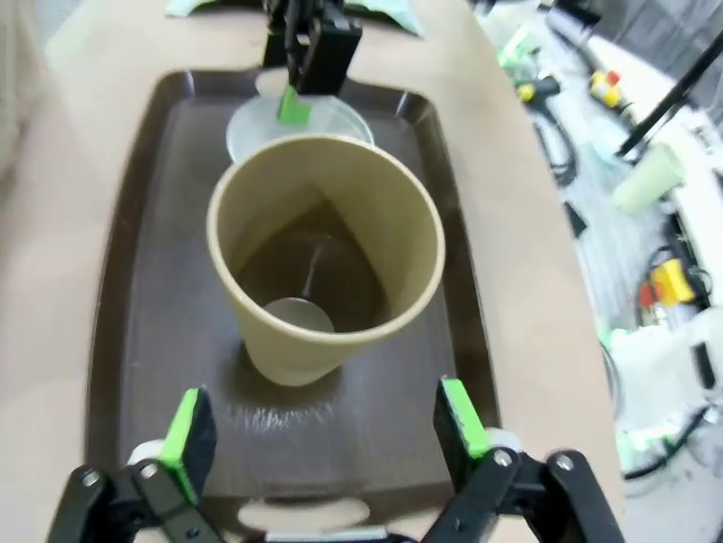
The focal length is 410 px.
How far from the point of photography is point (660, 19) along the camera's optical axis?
7.496ft

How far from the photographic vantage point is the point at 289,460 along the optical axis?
0.839 feet

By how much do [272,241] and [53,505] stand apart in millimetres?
244

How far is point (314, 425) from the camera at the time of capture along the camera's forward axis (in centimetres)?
27.0

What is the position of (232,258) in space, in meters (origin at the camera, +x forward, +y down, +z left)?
(0.180, -0.010, 0.055)

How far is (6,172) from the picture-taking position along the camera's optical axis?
0.945 ft

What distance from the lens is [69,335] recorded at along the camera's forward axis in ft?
0.831

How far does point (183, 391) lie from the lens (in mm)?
258

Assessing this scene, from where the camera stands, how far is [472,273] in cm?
32.5

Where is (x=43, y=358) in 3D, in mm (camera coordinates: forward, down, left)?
(241, 58, 231)

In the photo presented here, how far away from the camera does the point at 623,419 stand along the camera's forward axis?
451 millimetres

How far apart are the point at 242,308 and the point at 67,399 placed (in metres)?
0.210

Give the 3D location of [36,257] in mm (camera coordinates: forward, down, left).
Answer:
(268, -19, 262)

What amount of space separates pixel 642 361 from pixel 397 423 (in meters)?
0.374

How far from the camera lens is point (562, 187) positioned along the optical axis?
26.08 inches

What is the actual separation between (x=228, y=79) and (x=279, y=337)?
33.4 cm

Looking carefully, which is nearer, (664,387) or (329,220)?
(329,220)

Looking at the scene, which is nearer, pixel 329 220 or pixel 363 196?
pixel 363 196

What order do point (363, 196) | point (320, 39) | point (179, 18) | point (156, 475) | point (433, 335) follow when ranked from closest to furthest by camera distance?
point (156, 475) < point (363, 196) < point (320, 39) < point (433, 335) < point (179, 18)

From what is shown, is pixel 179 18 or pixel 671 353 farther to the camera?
pixel 179 18

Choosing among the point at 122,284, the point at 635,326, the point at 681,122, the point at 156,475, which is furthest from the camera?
the point at 681,122

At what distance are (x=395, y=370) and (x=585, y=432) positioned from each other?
0.649 ft

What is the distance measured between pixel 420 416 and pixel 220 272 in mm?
213
